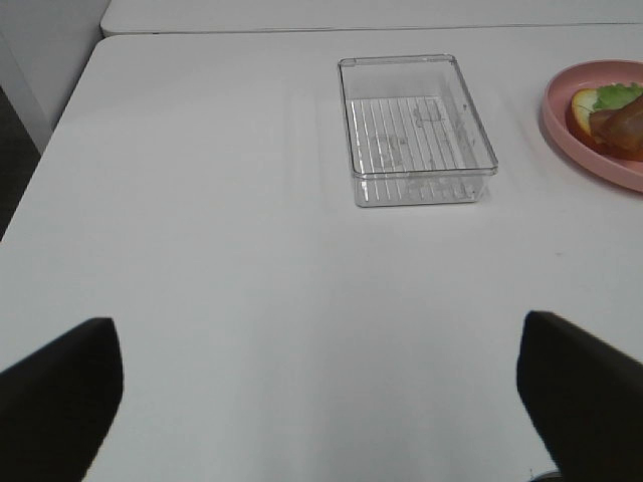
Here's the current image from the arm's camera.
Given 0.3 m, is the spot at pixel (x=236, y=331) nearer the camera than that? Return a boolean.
False

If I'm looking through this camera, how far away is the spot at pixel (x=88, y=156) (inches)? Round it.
The camera is 21 in from the spot at pixel (x=88, y=156).

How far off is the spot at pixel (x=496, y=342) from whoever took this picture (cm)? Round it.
The depth is 39 cm.

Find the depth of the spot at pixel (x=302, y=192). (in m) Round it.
Somewhere near 0.50 m.

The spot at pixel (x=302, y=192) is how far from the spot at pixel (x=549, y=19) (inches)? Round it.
Estimated: 19 in.

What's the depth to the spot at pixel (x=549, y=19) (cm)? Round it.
Roughly 71 cm from the viewpoint.

